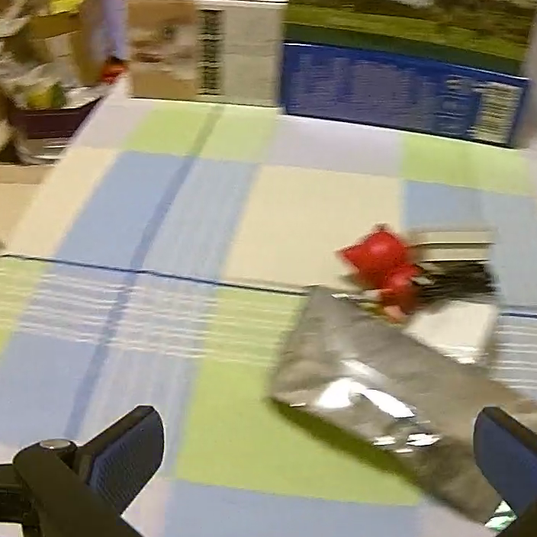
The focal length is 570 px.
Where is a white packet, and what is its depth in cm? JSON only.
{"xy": [455, 328], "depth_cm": 37.8}
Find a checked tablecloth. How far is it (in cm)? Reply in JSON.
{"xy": [184, 267], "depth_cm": 43.8}
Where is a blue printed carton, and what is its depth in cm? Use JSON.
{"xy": [413, 46], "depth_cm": 56.0}
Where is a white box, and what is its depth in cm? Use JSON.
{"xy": [207, 34], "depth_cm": 57.1}
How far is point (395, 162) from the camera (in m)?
0.58
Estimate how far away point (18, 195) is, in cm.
90.8
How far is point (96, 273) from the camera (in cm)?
42.4
